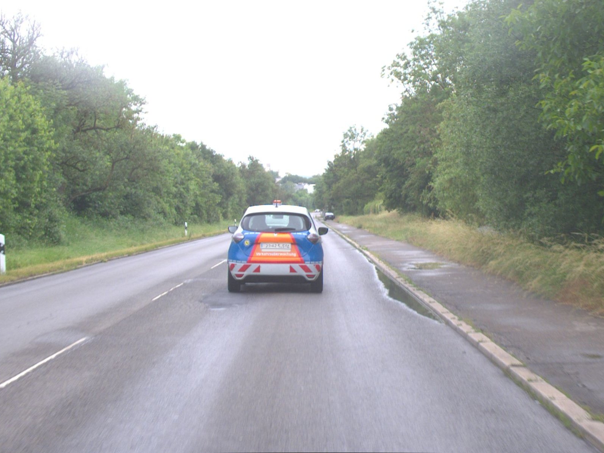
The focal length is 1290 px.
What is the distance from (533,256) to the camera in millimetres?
22379

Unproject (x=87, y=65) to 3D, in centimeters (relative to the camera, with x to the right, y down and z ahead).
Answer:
(-970, -723, 5850)

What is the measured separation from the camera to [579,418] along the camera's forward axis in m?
8.92

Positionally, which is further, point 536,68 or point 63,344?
point 536,68

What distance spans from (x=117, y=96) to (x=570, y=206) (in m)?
44.4

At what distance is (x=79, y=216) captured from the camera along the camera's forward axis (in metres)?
65.6

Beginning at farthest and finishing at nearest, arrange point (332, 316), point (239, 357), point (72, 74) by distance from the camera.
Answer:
point (72, 74) → point (332, 316) → point (239, 357)

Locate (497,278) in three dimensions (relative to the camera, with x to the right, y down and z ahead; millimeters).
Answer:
(3719, 984, 24567)

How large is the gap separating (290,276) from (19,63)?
3851 cm

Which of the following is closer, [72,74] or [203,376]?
[203,376]

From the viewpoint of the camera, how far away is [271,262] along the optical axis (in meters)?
21.9

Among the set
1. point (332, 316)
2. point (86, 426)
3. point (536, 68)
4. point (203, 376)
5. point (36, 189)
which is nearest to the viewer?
point (86, 426)

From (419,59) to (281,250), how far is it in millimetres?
52517

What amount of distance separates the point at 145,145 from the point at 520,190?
41566 millimetres

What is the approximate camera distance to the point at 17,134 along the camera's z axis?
45.8m

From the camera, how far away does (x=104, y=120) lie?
6916 cm

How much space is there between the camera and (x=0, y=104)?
4381cm

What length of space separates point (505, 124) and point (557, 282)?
530 cm

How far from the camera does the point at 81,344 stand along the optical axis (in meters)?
13.8

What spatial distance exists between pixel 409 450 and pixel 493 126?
21.4 m

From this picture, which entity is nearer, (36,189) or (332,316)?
(332,316)

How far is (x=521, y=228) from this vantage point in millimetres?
26630

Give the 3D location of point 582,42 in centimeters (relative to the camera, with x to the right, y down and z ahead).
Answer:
(439, -287, 2021)
